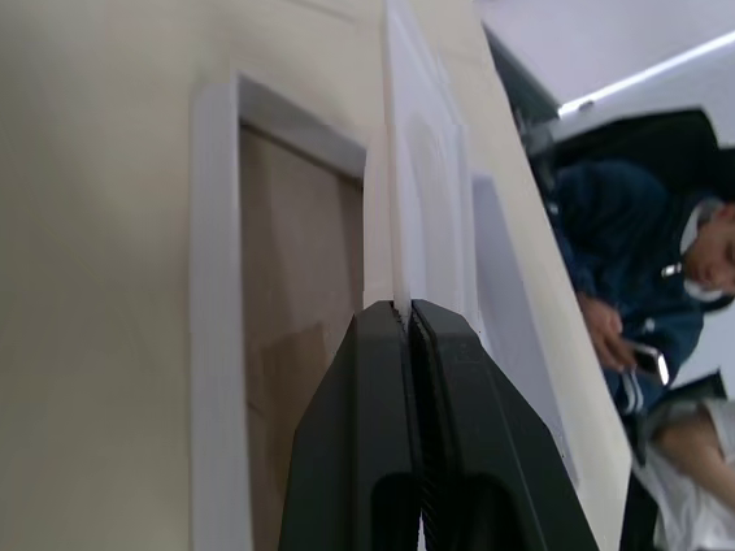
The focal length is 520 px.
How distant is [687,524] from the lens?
107.8 cm

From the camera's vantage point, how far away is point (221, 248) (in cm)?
14.4

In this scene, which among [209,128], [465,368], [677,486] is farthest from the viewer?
[677,486]

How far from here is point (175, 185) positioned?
138 millimetres

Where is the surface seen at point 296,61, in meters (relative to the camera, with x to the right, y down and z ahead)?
(-0.028, -0.084, 0.200)

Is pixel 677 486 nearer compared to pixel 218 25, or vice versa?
pixel 218 25

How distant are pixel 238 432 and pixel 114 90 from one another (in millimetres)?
95

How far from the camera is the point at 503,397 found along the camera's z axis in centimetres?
7.0

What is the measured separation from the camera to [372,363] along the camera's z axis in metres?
0.07

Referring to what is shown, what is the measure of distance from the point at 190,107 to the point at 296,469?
0.398 feet

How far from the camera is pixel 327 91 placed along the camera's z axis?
0.21 meters

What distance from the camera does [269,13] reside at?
0.637ft

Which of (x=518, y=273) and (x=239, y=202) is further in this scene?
(x=518, y=273)

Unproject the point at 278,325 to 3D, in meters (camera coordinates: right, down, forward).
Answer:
(-0.027, 0.015, 0.155)

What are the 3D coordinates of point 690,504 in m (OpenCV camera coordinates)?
(0.681, 0.485, 1.083)

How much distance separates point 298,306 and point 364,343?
0.298 ft

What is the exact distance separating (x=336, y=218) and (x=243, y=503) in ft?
0.35

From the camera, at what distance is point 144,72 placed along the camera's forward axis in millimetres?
140

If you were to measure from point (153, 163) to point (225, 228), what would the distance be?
26 millimetres

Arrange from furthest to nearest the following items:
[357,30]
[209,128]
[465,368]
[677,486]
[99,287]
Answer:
[677,486]
[357,30]
[209,128]
[99,287]
[465,368]

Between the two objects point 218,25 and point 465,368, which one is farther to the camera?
point 218,25

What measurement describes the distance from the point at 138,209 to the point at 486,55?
41.4 centimetres

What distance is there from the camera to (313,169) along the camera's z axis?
0.19m
